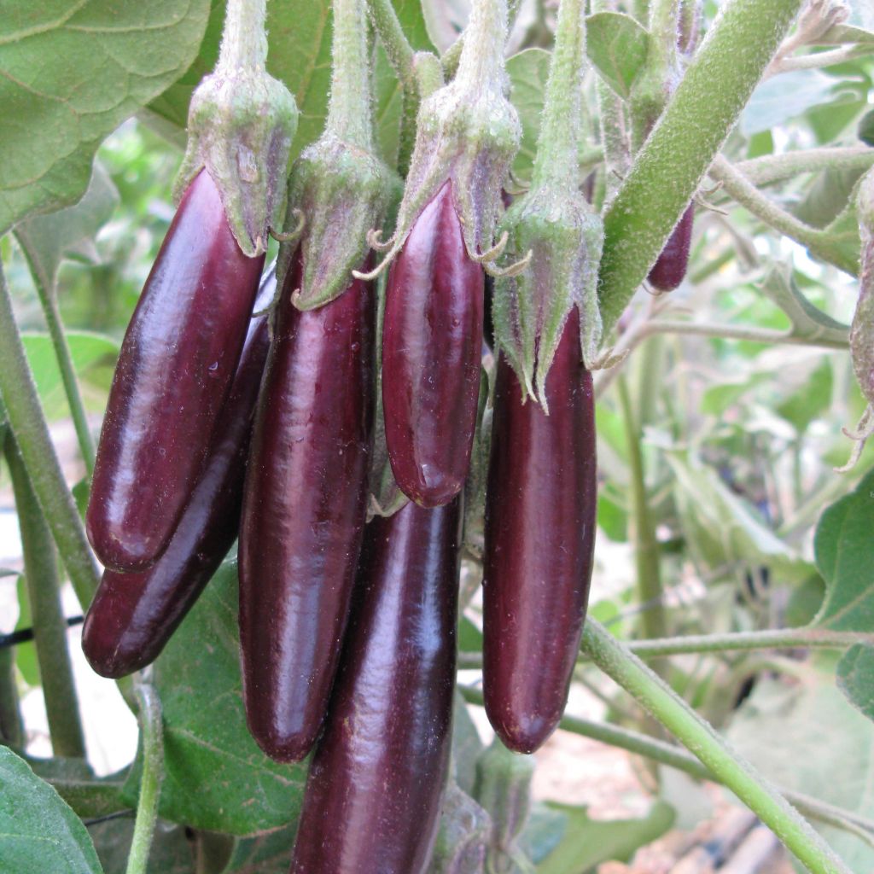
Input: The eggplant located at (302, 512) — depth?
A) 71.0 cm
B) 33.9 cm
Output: B
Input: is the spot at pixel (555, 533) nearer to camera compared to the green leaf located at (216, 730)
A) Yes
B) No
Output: A
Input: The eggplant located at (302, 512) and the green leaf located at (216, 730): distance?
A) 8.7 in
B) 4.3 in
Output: B
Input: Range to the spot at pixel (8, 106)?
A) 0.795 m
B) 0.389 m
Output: B
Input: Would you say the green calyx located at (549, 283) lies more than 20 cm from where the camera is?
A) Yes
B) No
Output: A
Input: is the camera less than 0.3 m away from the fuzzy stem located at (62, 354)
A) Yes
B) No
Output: B
